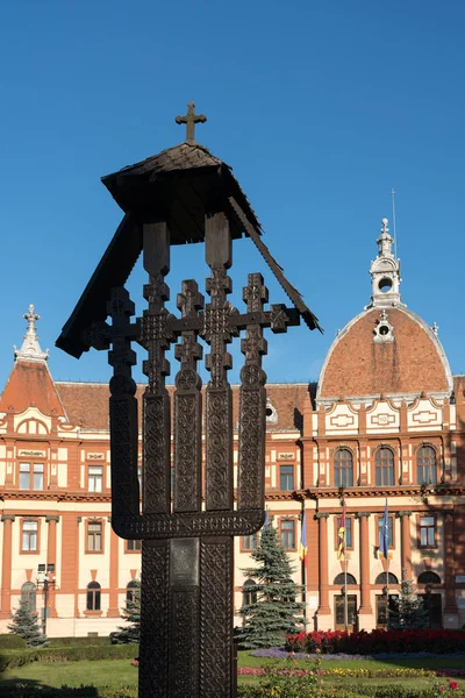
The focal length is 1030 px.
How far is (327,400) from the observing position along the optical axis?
51438mm

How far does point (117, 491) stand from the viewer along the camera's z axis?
907 cm

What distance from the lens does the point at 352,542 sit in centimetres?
4916

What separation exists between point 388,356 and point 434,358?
223cm

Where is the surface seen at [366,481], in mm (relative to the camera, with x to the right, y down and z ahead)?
(6406, 6295, 49344)

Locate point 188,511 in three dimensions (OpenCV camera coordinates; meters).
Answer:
(-0.36, 1.36, 8.66)

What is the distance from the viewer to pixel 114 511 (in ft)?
29.5

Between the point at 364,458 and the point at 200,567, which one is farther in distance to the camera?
the point at 364,458

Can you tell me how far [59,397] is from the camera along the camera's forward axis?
53594 mm

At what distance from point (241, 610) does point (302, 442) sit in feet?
50.2

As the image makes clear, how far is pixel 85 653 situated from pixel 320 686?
53.5 ft

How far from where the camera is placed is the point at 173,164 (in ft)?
29.7

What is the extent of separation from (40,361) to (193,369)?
1766 inches

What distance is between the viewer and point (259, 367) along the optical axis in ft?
28.8

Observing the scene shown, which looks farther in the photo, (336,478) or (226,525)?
(336,478)

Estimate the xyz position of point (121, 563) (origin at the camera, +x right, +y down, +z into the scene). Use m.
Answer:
(-5.38, 10.40, 50.16)

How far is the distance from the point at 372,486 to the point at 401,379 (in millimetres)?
5635

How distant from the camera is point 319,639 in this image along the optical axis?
31766 mm

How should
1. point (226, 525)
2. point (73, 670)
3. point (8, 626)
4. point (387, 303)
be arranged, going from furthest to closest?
point (387, 303), point (8, 626), point (73, 670), point (226, 525)

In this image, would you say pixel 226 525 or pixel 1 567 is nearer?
pixel 226 525

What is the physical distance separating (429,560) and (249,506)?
1631 inches

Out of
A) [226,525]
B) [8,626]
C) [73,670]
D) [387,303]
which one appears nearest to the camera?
[226,525]

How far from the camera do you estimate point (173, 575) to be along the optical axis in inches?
339
